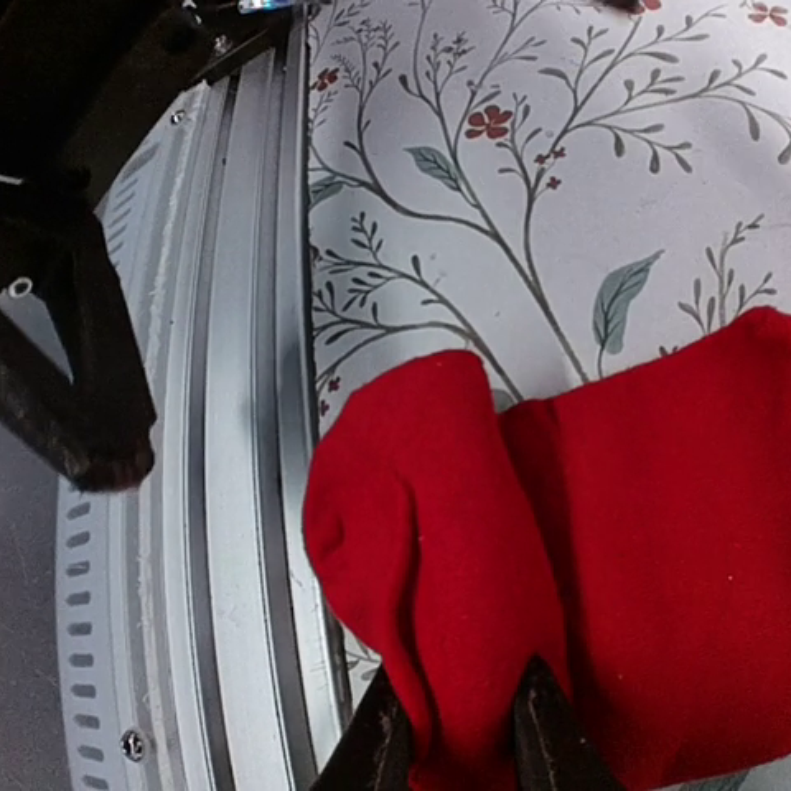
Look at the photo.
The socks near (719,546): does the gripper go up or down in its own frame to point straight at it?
Up.
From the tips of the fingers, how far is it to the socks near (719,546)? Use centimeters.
5.2 centimeters.
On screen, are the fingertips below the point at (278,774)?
No.
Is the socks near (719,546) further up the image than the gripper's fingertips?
Yes.
